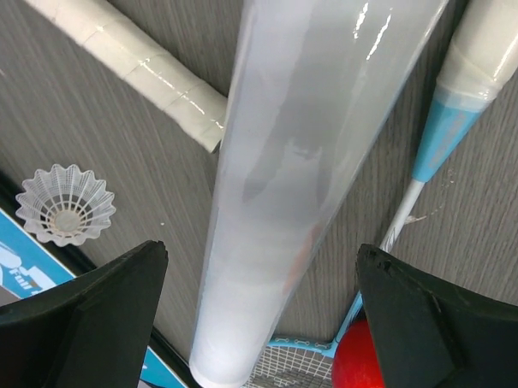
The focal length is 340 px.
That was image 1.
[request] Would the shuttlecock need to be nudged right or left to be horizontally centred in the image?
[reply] Right
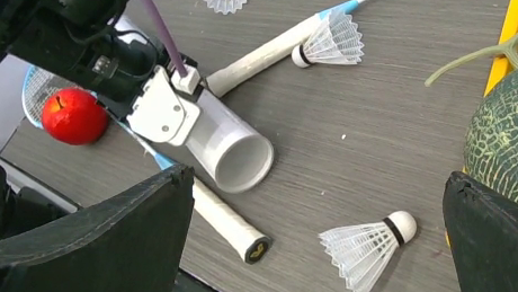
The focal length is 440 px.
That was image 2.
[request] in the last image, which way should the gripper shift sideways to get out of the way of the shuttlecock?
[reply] Left
